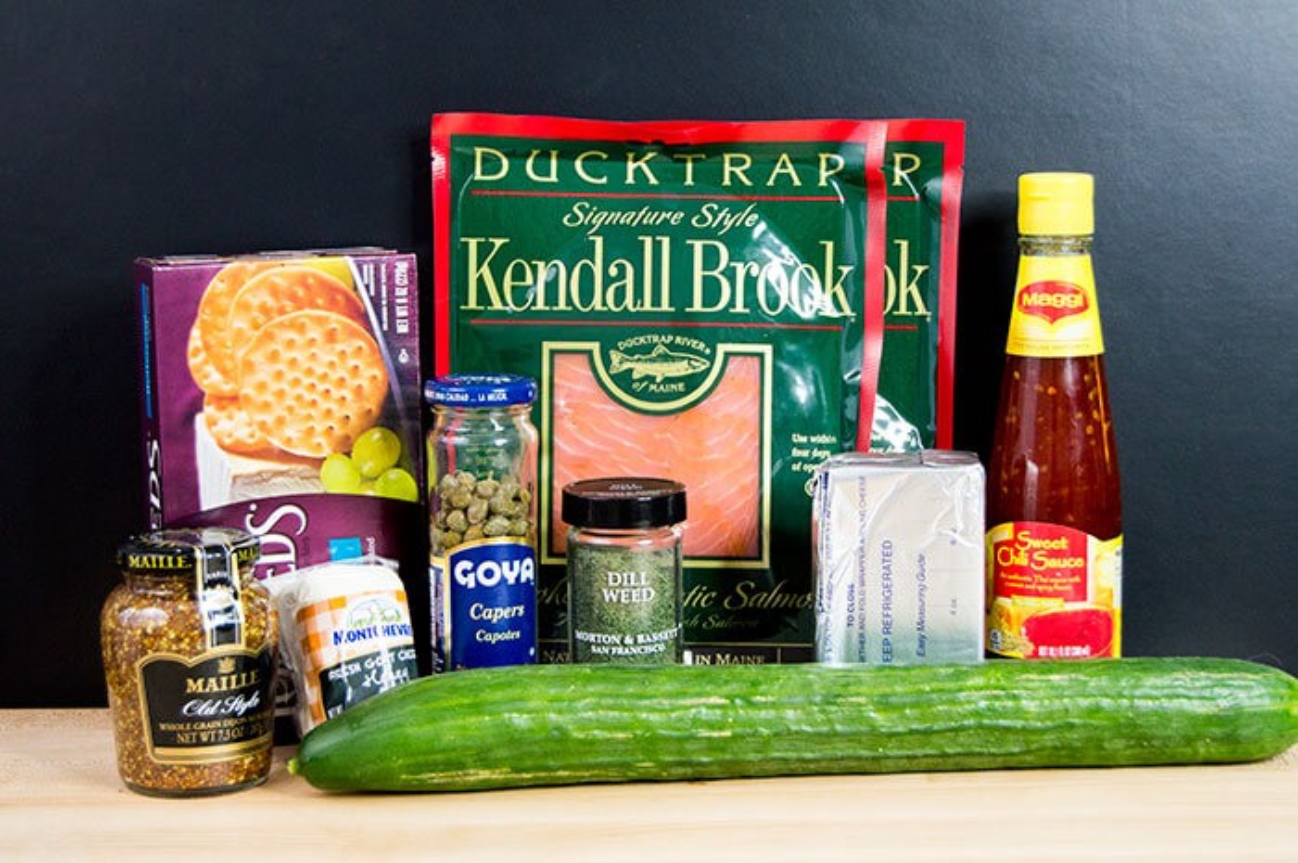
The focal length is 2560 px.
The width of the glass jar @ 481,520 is 44 mm.
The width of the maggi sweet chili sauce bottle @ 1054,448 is 50 mm.
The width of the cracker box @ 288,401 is 130 mm.
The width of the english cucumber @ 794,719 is 42 mm.
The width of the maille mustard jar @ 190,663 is 67 mm.
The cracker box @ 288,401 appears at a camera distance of 1096 mm.
